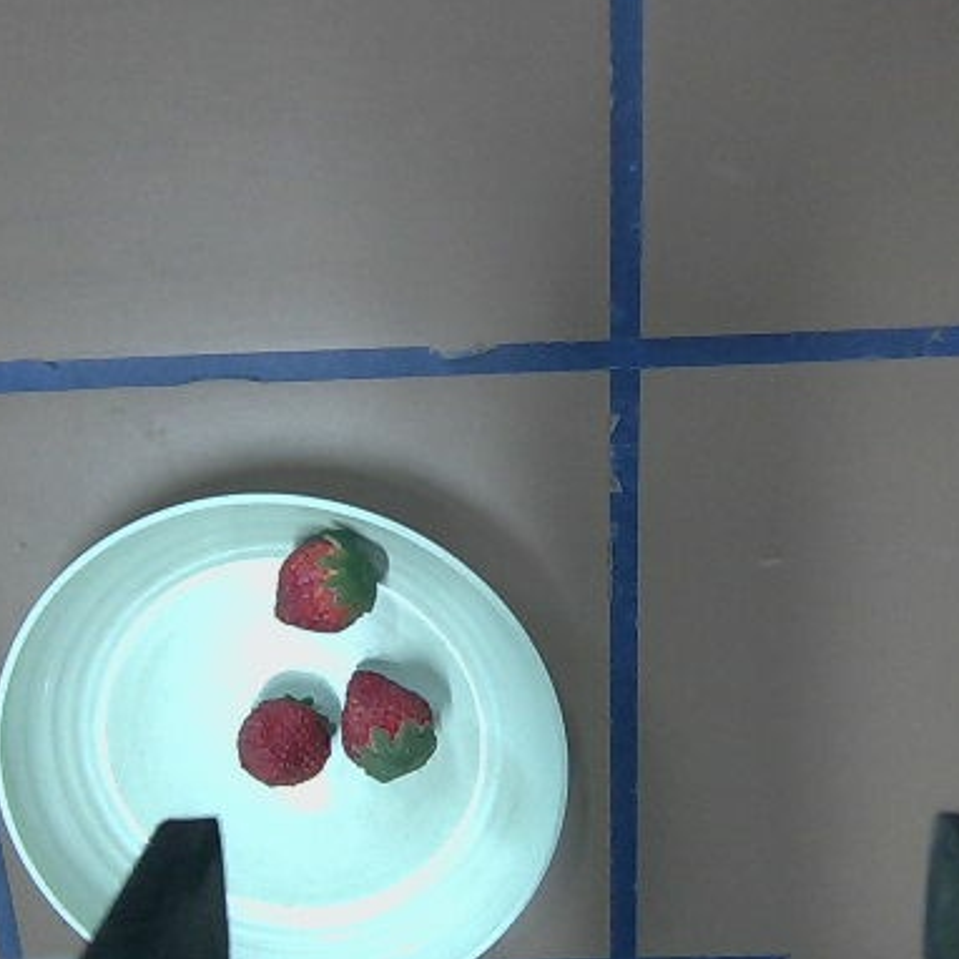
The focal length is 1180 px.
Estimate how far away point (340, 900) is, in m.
0.438
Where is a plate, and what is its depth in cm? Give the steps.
Location: (365, 887)
Endpoints: (26, 617), (539, 883)
Apparent span = sqrt((539 - 26)^2 + (883 - 617)^2) = 578 px
Physical span: about 19.7 cm
Distance = focal length * physical span / apparent span = 1180 * 19.7 / 578 = 40.2 cm
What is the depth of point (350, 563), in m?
0.376
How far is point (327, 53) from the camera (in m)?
0.355
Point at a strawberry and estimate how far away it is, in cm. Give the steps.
Location: (387, 724)
Endpoints: (345, 710), (430, 753)
Apparent span = sqrt((430 - 345)^2 + (753 - 710)^2) = 95 px
Physical span: about 3.2 cm
Distance = focal length * physical span / apparent span = 1180 * 3.2 / 95 = 39.7 cm
